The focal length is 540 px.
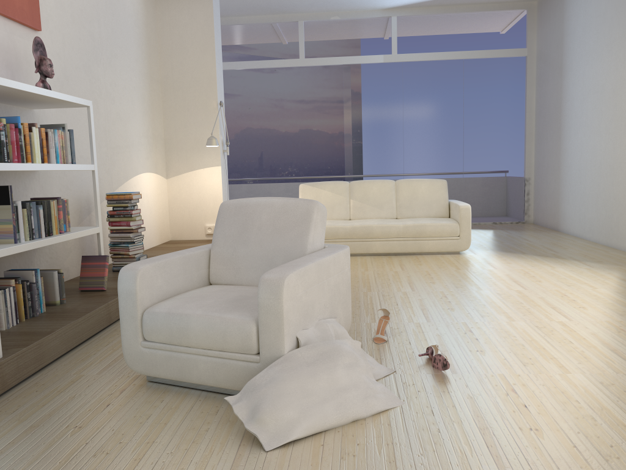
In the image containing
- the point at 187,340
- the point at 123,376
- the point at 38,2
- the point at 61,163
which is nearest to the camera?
the point at 187,340

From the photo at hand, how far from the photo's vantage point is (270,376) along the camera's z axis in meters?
2.18

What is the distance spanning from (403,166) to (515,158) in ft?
6.08

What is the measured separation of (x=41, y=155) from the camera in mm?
3476

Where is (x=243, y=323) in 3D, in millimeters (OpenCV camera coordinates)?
(-302, 385, 2362)

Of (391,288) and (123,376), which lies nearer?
(123,376)

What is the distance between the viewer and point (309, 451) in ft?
6.39

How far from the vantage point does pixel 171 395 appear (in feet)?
8.16

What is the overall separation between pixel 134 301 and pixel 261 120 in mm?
12230

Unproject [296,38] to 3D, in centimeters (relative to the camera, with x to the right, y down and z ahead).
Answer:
(-32, -374, 1035)

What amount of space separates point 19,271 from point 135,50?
137 inches

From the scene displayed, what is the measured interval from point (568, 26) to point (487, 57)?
1564 millimetres

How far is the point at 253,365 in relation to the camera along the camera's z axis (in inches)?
92.9

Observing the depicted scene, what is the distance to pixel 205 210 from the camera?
6901 mm

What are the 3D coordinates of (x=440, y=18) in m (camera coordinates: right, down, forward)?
(2.16, -3.68, 9.20)

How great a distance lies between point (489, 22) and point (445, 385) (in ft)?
28.7

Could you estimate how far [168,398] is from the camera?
8.03 feet

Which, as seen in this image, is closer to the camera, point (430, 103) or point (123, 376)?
point (123, 376)

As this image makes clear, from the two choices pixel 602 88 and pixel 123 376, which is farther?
pixel 602 88

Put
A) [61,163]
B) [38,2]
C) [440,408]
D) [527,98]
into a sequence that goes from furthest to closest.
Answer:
[527,98] → [38,2] → [61,163] → [440,408]

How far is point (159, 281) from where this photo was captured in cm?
272

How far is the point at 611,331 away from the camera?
321 centimetres

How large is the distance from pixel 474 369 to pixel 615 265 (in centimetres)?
336
